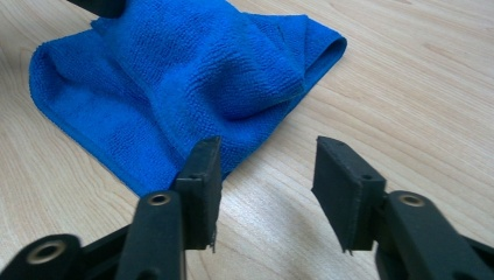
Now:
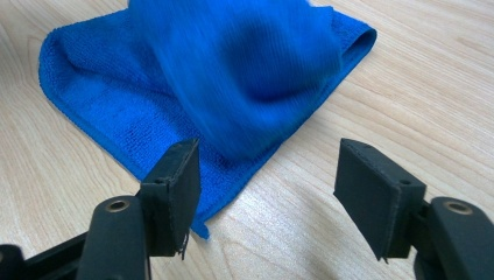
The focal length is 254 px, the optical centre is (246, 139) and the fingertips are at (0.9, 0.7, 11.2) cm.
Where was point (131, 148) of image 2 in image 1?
[114, 151]
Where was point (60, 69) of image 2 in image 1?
[49, 81]
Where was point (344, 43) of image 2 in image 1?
[315, 51]
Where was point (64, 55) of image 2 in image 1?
[53, 67]
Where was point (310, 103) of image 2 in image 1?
[280, 113]
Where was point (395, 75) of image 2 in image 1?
[364, 79]
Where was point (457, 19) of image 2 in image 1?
[425, 25]
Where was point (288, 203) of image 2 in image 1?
[264, 203]
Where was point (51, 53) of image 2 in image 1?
[41, 65]
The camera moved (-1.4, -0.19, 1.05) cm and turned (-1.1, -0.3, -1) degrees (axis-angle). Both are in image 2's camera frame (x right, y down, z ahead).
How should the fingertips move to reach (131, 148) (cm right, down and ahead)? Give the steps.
Match in image 1: (114, 151)
Lens distortion: small
Corrected for the turn = (114, 151) rotated by (1.1, 0.3, 1) degrees = (116, 144)
Parallax in x = 116 - 131 = -15 px
Pixels from centre = 116 - 246 = -130 px
Depth = (focal length × move right - pixels from centre × move ahead) / parallax = (254 × (-1.4) - (-130) × 1.05) / (-15) = (-355.6 - (-136.5)) / (-15) = -219.1 / (-15) = 14.6 cm
Right of the camera = (x - centre x) × depth / focal length = (131 - 246) × 14.6 / 254 = -6.6 cm
Down from the camera = (y - centre y) × depth / focal length = (148 - 139) × 14.6 / 254 = 0.5 cm
From the fingertips = (right, down, depth) - fingertips = (-6.6, 0.5, 14.6) - (0.9, 0.7, 11.2) = (-7.5, -0.2, 3.4) cm
Would closing now pinch that exact spot? no
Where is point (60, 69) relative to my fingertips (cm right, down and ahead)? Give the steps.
Match in image 1: (49, 81)
Lens distortion: small
Corrected for the turn = (49, 81) rotated by (1.1, 0.3, 1) degrees = (51, 73)
Parallax in x = 51 - 60 = -9 px, too small to triangulate
Depth by eye ≈ 16.8 cm
Right of the camera ≈ -12.5 cm
Down from the camera ≈ -4.7 cm
From the fingertips = (right, down, depth) - fingertips = (-12.5, -4.7, 16.8) - (0.9, 0.7, 11.2) = (-13.4, -5.4, 5.6) cm
Would closing now pinch that exact spot? no
